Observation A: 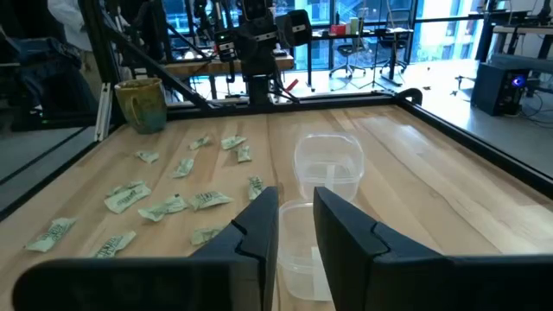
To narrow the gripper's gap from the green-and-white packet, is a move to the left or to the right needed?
left

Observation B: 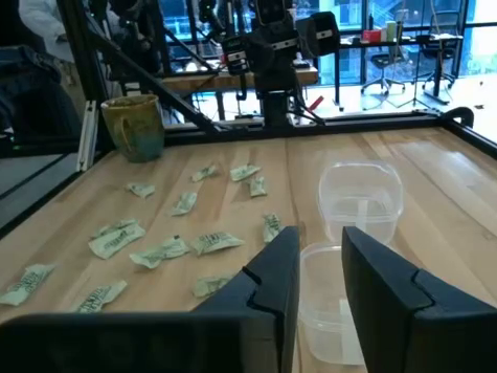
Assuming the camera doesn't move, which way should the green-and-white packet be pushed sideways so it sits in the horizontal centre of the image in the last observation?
right

